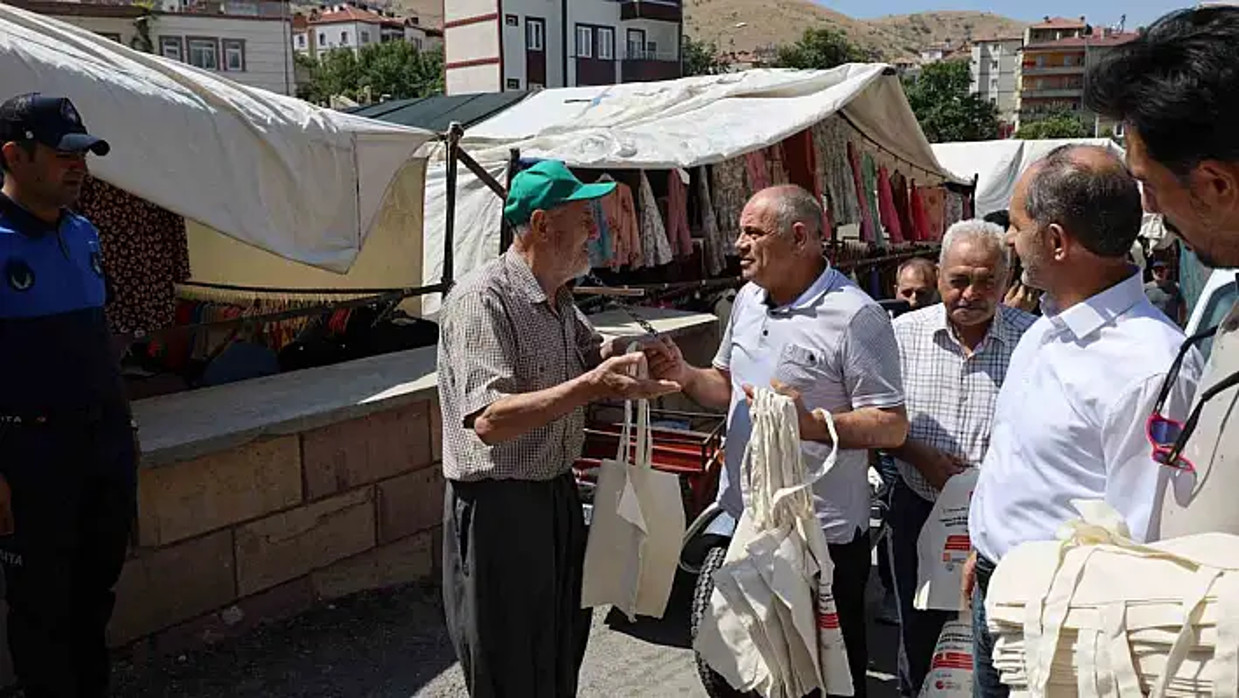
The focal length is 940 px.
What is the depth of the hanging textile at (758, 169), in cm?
815.6
